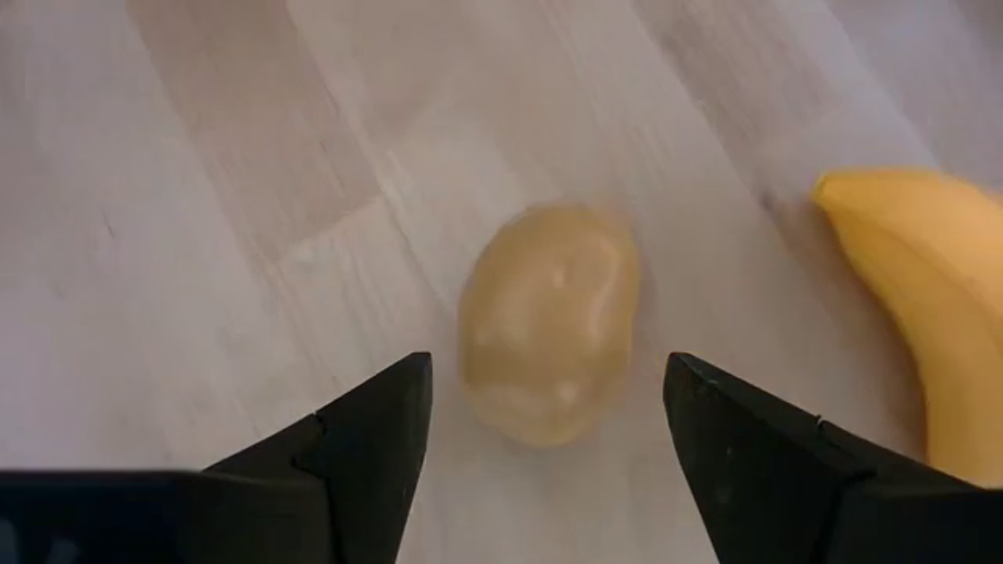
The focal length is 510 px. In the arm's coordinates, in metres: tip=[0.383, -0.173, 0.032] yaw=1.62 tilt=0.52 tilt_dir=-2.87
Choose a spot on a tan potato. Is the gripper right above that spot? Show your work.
Tan potato: pixel (547, 320)
Where the gripper would land: (553, 375)
Gap right in the image: about -0.001 m
Gap up in the image: about 0.011 m
Image right, in the arm's axes = (cos(yaw), sin(yaw)) = (cos(1.62), sin(1.62)) = (-0.049, 0.999)
Image up, in the arm's axes = (-sin(yaw), cos(yaw)) = (-0.999, -0.049)
Move = gap right * image right + gap up * image up = -0.001 * (-0.049, 0.999) + 0.011 * (-0.999, -0.049) = (-0.011, -0.002) m
Target = tip + move = (0.383, -0.173) + (-0.011, -0.002) = (0.372, -0.175) m
Distance to move = sqrt((-0.011)^2 + (-0.002)^2) = 0.011 m
Lined up (within 0.02 m)? 0.011 < 0.02, so yes
